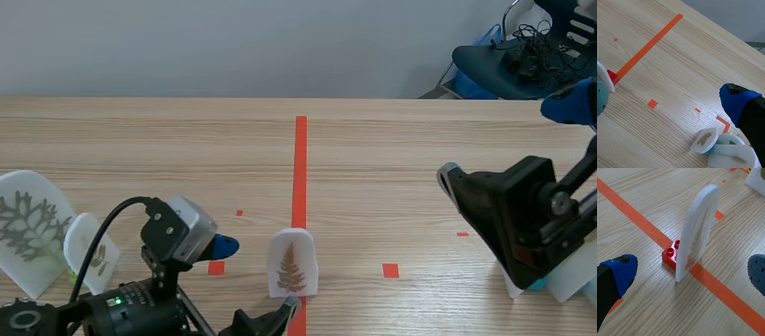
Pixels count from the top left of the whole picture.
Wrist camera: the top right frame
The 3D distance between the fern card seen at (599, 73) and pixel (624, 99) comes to 91 mm.
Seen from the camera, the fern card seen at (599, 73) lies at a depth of 273 mm.
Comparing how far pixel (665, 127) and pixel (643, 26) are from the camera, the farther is pixel (643, 26).
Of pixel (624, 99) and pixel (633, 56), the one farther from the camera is pixel (633, 56).
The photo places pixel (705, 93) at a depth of 403 mm.
